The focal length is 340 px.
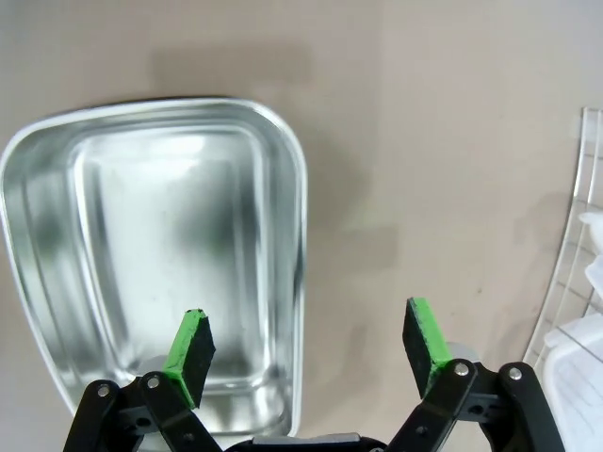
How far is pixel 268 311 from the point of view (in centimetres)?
19.7

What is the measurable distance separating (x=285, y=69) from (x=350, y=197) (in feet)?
0.251

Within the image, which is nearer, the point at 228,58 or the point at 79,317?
the point at 228,58

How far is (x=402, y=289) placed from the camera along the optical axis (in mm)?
213

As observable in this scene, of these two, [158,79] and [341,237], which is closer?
[158,79]

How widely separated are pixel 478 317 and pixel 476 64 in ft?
0.600

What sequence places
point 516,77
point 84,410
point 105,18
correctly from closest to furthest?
1. point 84,410
2. point 105,18
3. point 516,77

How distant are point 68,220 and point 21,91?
8.1 centimetres

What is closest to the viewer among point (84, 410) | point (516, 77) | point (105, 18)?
point (84, 410)

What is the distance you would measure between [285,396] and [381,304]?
93 mm

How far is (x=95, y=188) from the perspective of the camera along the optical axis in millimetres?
158

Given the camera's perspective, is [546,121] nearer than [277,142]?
No

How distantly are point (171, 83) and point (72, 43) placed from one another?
64 mm

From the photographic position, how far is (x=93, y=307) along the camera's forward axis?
0.590 feet

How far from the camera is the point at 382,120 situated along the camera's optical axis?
0.173m

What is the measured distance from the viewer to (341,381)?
0.233m

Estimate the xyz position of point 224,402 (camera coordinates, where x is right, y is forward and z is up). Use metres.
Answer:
(-0.054, 0.219, -0.119)

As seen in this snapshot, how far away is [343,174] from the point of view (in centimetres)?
18.0

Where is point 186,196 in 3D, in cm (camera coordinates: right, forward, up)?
(-5.9, 16.9, 2.0)

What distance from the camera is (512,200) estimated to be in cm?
20.6

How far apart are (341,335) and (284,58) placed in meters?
0.169

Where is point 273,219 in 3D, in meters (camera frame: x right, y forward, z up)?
(-0.015, 0.180, 0.008)

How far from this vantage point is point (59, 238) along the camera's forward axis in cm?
16.2
